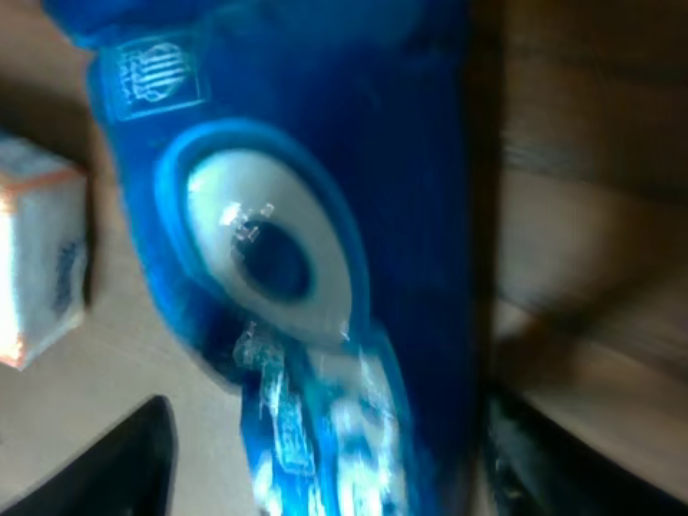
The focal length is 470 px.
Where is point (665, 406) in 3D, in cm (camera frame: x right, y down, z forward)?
(5.9, 2.7, 8.9)

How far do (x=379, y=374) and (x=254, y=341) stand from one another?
2.0 centimetres

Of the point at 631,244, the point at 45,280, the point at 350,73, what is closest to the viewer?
the point at 350,73

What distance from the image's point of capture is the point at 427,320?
0.240 ft

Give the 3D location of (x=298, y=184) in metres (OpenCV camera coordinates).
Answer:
(-0.006, -0.010, 0.061)

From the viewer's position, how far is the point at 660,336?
0.084 meters

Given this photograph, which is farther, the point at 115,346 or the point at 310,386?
the point at 115,346

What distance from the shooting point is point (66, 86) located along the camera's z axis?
10.1 centimetres

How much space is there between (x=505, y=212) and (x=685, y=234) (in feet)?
0.086

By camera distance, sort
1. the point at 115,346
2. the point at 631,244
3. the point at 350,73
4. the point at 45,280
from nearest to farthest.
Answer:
the point at 350,73 → the point at 631,244 → the point at 45,280 → the point at 115,346

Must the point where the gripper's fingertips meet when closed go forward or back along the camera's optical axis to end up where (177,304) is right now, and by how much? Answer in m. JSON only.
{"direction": "back", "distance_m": 0.021}

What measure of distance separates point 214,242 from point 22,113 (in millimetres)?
82

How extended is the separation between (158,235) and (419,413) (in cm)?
5.0

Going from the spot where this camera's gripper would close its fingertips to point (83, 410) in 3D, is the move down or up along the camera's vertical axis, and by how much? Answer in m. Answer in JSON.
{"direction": "down", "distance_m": 0.023}

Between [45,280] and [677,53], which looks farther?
[45,280]

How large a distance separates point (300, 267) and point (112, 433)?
4.1 centimetres

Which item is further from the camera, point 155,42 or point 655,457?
point 655,457

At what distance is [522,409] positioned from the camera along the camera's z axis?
0.262ft

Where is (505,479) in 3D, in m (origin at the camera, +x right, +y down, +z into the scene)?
(0.028, 0.039, 0.084)

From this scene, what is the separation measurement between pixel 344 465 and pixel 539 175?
0.192ft

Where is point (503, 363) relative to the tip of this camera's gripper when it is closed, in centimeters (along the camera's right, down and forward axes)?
(3.9, -1.3, 0.2)

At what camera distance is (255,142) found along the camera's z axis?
0.060 metres

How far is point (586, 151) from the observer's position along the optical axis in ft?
0.243

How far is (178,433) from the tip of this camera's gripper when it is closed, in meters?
0.079

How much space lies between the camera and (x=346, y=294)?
6.7 cm

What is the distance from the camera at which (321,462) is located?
81 mm

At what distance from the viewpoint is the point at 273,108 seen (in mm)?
58
